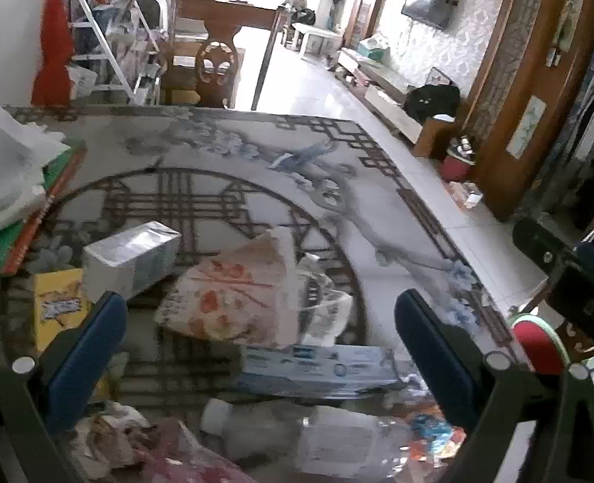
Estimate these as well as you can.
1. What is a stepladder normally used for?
It is used for climbing up to reach high places.
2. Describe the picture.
A gripper's dark fingers frame a patterned table scattered with an empty plastic bottle, small boxes and crumpled wrappers, with a living area behind it.
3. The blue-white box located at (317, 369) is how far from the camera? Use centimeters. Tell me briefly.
Roughly 26.7 centimeters from the viewpoint.
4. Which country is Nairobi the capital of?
Kenya
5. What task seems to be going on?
Picking up litter from a table
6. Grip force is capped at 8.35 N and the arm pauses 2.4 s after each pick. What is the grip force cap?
The grip force is capped at 8.35 N.
